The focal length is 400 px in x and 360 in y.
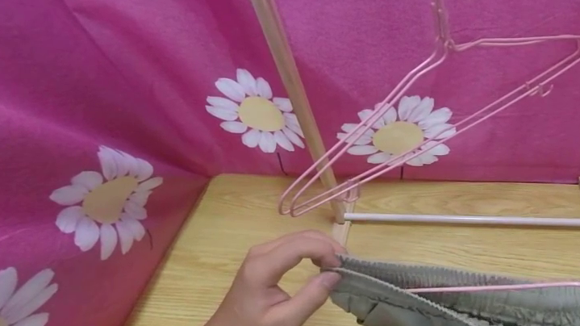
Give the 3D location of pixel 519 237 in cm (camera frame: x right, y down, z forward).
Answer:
(36.5, 13.2, 59.4)

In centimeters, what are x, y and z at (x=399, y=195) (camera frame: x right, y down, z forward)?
(20.0, 6.5, 71.8)

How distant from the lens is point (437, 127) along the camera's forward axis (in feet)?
1.973

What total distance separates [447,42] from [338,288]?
0.283m

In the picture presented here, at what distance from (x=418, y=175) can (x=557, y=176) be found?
0.243 metres

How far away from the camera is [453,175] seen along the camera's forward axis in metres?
0.691

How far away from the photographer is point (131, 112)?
597mm

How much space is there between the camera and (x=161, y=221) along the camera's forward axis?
700 millimetres

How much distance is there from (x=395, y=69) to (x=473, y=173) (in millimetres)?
288

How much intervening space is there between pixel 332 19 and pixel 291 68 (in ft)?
0.308

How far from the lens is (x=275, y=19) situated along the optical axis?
0.421 metres

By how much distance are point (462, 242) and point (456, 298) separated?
0.306 metres

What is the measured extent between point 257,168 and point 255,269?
476 millimetres

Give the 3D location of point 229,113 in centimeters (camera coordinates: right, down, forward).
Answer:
(-9.6, -9.0, 68.7)

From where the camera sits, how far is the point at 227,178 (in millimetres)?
855

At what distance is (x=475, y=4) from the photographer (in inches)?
18.22

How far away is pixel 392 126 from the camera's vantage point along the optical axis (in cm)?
60.1

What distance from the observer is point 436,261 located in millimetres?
603
